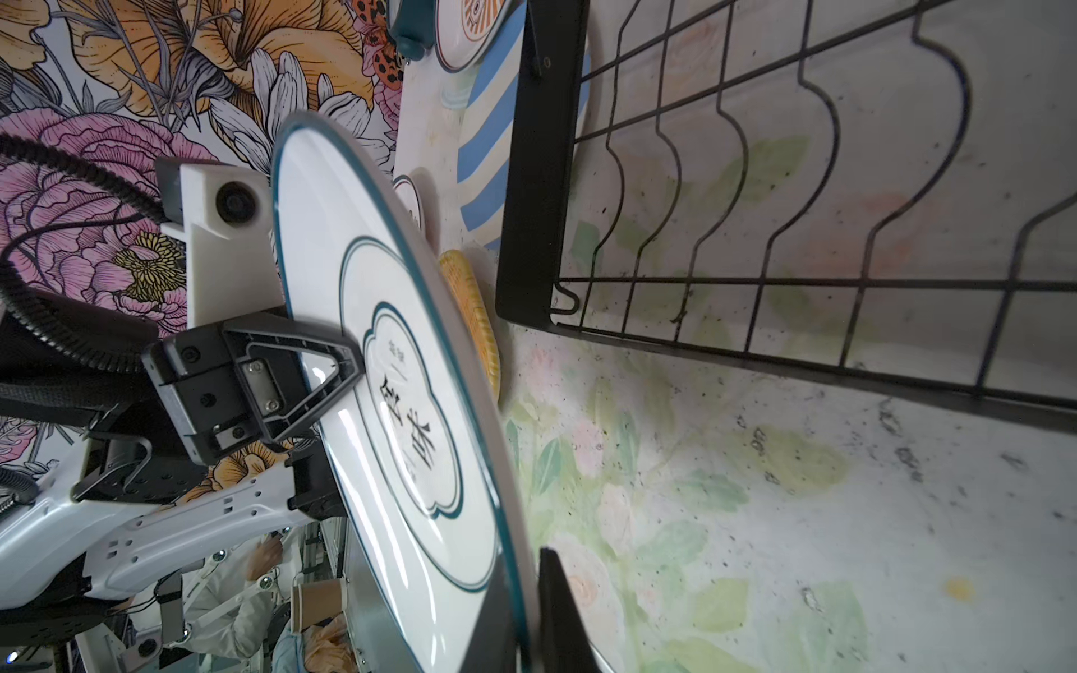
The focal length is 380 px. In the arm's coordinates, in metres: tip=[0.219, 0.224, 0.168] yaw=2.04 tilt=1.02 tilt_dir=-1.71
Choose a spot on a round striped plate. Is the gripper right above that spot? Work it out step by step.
Round striped plate: pixel (489, 116)
Going straight down, the gripper lands at: (773, 472)
Offset right in the picture ≈ -0.248 m
Offset up in the picture ≈ 0.297 m
Picture right, in the arm's axes = (cos(yaw), sin(yaw)) = (cos(2.04), sin(2.04)) = (-0.452, 0.892)
Picture up, in the arm's axes = (-sin(yaw), cos(yaw)) = (-0.892, -0.452)
Move = offset right · picture right + offset up · picture up = -0.248 · (-0.452, 0.892) + 0.297 · (-0.892, -0.452) = (-0.153, -0.355) m
Target = tip + move = (0.219, 0.224) + (-0.153, -0.355) = (0.066, -0.131) m
Length of the move = √((-0.153)² + (-0.355)²) = 0.387 m
Lined up (within 0.02 m)? 0.387 ≥ 0.02, so no
